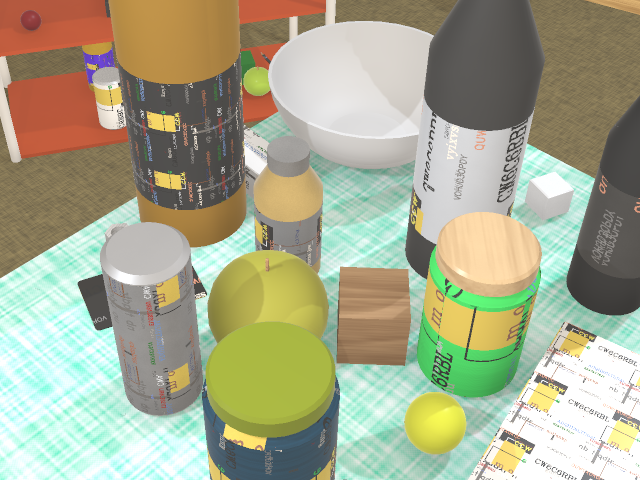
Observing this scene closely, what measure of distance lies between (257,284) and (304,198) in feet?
0.27

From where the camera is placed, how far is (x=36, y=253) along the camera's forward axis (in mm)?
1784

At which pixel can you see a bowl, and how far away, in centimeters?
(354,91), 89.0 centimeters

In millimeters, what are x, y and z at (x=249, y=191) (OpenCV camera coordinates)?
(-59, -41, 795)

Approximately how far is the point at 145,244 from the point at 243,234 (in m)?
0.21

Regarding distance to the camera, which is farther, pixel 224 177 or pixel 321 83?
pixel 321 83

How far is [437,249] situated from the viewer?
597 mm

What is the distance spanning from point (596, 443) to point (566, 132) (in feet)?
5.21

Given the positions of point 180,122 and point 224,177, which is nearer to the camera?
point 180,122

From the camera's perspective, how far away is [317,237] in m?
0.71

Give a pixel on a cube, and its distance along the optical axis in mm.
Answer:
[373, 316], 640 mm

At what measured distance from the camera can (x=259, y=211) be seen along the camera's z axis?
2.247ft

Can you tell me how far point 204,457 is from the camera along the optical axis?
2.013 ft

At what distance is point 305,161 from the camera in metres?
0.66

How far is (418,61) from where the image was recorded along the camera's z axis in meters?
0.88

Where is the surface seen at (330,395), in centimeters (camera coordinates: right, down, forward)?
(0.5, 7.8, 47.4)

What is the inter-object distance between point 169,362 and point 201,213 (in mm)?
166

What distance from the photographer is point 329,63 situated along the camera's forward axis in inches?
34.70
